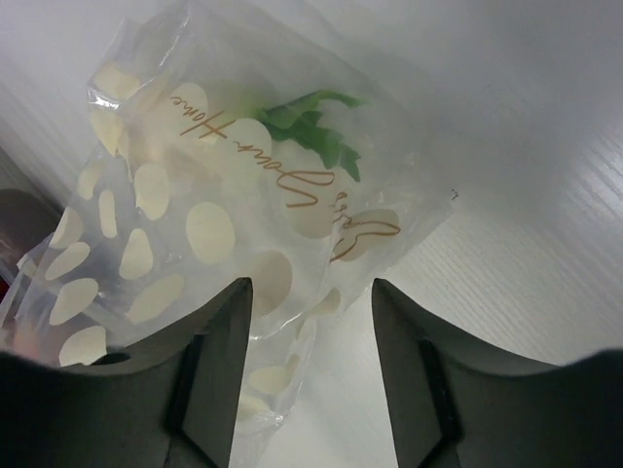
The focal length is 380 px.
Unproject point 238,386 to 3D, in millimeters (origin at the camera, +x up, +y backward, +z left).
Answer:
(-49, -125, 25)

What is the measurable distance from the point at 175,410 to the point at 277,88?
17.7 cm

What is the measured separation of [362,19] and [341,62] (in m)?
0.022

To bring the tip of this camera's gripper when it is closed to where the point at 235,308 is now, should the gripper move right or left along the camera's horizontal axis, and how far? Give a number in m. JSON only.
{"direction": "left", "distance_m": 0.023}

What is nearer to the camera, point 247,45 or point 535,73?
point 535,73

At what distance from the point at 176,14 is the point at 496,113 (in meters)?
0.205

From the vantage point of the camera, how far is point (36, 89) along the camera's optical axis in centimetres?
35.9

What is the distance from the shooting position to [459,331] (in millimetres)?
93

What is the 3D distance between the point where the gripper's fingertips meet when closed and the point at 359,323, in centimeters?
9.8

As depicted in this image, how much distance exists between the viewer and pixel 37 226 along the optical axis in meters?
0.372

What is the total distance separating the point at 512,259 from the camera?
17.7 cm

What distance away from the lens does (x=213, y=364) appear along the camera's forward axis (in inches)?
3.75

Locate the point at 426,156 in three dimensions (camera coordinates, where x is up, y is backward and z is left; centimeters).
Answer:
(3.9, -18.4, -5.4)

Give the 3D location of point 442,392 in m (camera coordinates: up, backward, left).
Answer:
(-0.029, -0.071, -0.024)

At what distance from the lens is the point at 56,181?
1.284 ft

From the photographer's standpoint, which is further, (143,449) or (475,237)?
(475,237)

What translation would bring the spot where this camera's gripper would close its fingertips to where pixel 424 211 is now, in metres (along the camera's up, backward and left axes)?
(0.033, -0.042, -0.057)

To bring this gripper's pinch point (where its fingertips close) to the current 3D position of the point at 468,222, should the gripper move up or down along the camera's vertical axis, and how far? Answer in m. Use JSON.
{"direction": "up", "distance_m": 0.027}

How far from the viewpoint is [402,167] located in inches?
7.32

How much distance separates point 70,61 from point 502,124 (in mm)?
340

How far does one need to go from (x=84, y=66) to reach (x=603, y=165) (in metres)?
0.361

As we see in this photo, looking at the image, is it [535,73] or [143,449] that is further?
[535,73]

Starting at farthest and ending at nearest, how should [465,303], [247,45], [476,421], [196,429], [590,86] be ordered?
1. [247,45]
2. [465,303]
3. [590,86]
4. [196,429]
5. [476,421]

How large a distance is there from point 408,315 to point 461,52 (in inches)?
4.87

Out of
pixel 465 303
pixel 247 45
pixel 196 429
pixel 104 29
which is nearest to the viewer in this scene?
pixel 196 429

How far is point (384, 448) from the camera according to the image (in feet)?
0.843

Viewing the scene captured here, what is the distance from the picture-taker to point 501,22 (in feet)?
0.501
